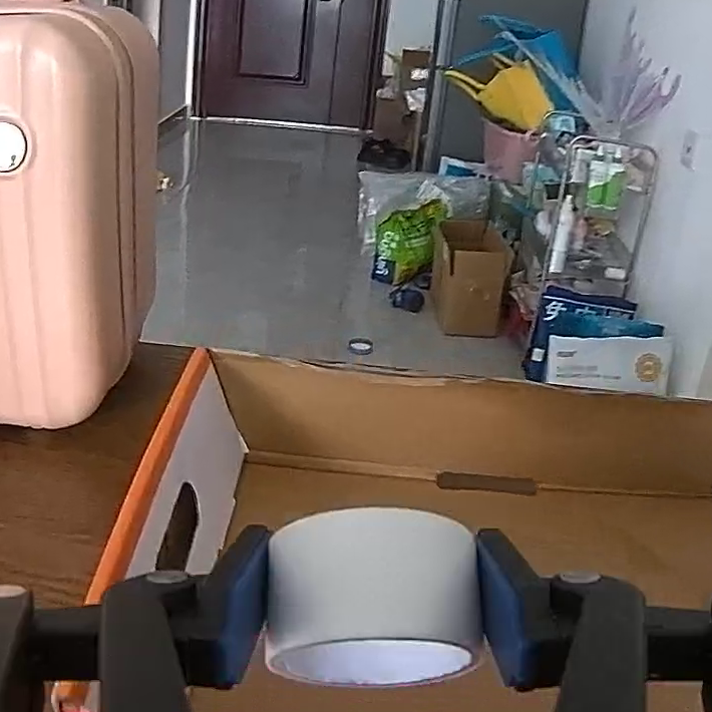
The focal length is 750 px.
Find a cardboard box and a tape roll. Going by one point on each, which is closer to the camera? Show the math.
Cardboard box: pixel (471, 265), depth ≈ 218.1 cm
Tape roll: pixel (371, 591), depth ≈ 12.0 cm
Comparison: 12.0 < 218.1
Closer to the camera: tape roll
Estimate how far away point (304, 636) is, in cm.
11.9
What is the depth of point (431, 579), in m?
0.123
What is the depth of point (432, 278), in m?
2.472
